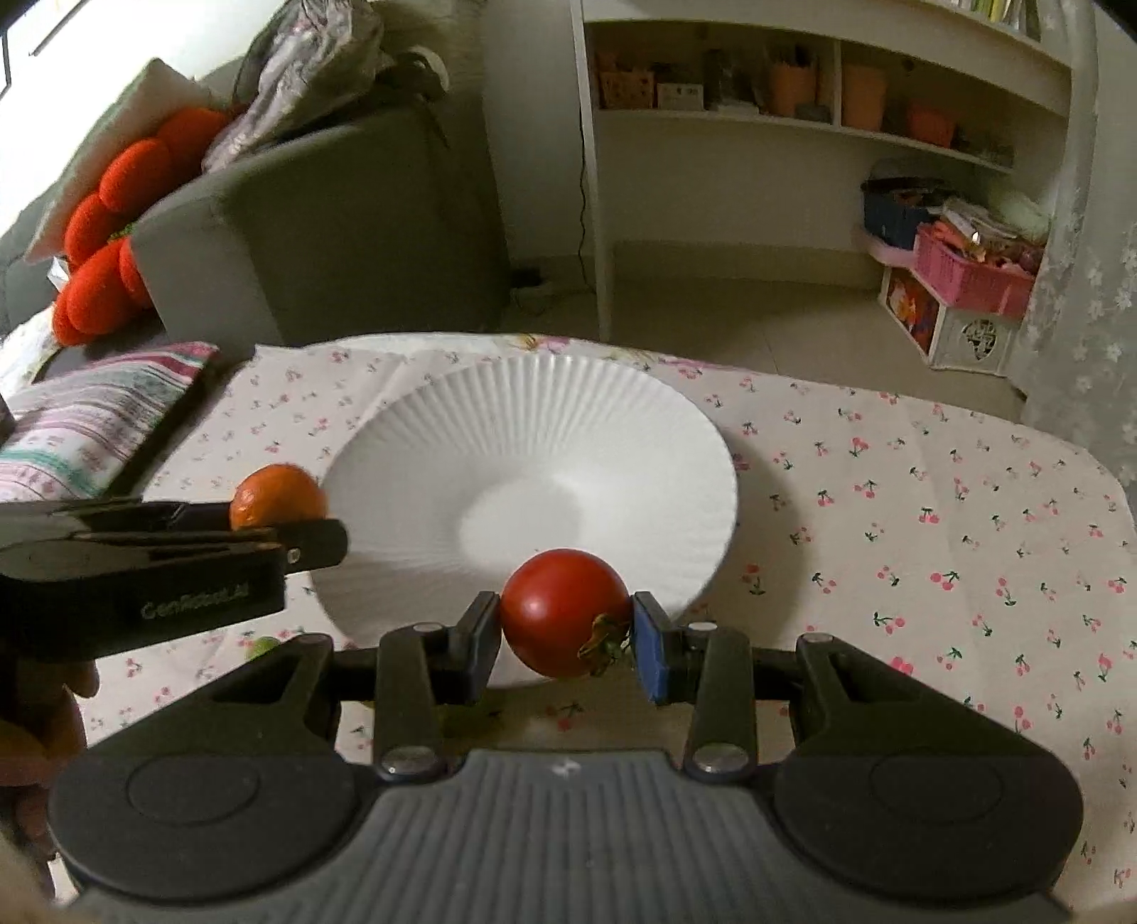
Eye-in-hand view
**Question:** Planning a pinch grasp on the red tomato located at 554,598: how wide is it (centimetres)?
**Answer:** Something like 3.2 centimetres.

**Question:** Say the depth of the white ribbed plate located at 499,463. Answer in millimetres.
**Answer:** I'd estimate 303 millimetres.

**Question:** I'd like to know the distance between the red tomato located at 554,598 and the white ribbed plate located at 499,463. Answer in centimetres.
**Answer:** Roughly 18.3 centimetres in a straight line.

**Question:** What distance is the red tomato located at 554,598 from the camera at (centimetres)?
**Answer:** Depth: 12.8 centimetres.

